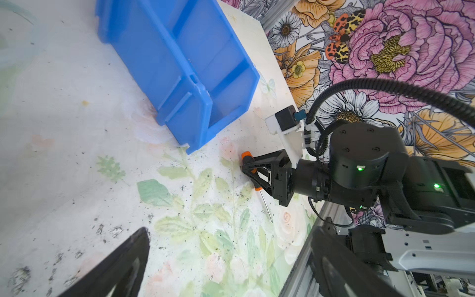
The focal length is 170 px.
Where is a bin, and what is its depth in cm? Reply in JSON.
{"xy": [154, 64], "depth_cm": 21.9}
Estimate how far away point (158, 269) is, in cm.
20.7
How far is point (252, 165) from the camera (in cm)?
32.3
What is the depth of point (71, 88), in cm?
20.6
